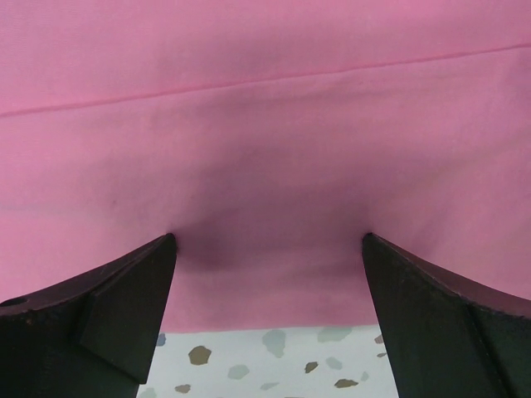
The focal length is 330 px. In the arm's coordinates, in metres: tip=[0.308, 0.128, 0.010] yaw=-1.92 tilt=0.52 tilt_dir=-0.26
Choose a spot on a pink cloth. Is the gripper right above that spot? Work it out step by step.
Pink cloth: at (271, 130)
Going straight down, the gripper lands at: (269, 241)
Offset right in the image ≈ 0.001 m
Offset up in the image ≈ 0.050 m
Image right, in the arm's axes = (cos(yaw), sin(yaw)) = (cos(-1.92), sin(-1.92)) = (-0.342, -0.940)
Image up, in the arm's axes = (-sin(yaw), cos(yaw)) = (0.940, -0.342)
Move = offset right × image right + offset up × image up = 0.001 × (-0.342, -0.940) + 0.050 × (0.940, -0.342) = (0.047, -0.018) m
Goal = tip + move = (0.308, 0.128) + (0.047, -0.018) = (0.355, 0.110) m
Distance to move = √(0.047² + (-0.018)²) = 0.050 m
Lined up (within 0.02 m)? 0.050 ≥ 0.02, so no
